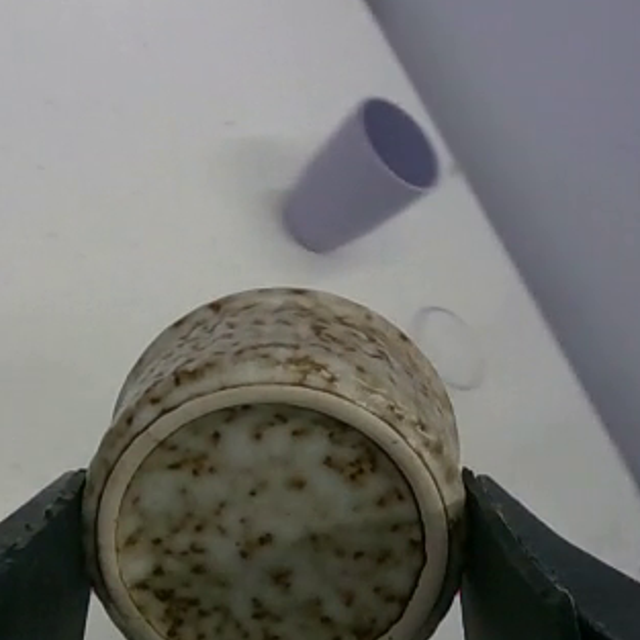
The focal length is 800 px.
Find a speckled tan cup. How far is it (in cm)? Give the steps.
Position in the image: (272, 497)
Opposite edges: (86, 494), (463, 494)
Span in the image = 463 - 86 = 377 px
Physical span ≈ 6.1 cm
Distance = focal length · physical span / span in the image = 800 · 6.1 / 377 = 12.9 cm
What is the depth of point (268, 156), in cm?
63.0
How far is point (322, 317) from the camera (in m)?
0.144
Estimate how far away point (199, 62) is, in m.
0.627
